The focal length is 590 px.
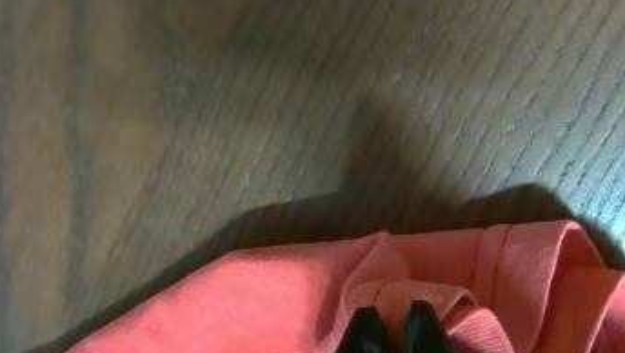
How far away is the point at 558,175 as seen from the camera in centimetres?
13.0

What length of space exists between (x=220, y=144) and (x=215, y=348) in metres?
0.05

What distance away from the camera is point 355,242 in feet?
0.47

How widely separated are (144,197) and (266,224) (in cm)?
3.3

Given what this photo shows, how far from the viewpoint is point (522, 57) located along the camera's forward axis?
0.409ft

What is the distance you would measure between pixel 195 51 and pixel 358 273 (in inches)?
2.59

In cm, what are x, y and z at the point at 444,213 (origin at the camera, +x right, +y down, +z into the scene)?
(3.2, 0.9, 14.0)

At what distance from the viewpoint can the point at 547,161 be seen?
0.13m

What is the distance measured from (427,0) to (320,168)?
47 millimetres

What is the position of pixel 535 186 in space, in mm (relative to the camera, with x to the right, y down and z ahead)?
(52, 2, 132)

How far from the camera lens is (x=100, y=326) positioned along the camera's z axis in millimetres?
178

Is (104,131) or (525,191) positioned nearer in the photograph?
(525,191)

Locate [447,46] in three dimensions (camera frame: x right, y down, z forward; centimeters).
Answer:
(3.1, -2.9, 12.9)

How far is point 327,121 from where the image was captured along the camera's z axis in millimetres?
142

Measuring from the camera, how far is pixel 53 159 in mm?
165

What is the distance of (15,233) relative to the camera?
0.576ft

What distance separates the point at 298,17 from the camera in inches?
5.35

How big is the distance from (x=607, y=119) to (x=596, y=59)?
0.54 inches

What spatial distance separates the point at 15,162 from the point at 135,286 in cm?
4.6

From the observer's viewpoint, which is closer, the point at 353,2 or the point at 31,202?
the point at 353,2
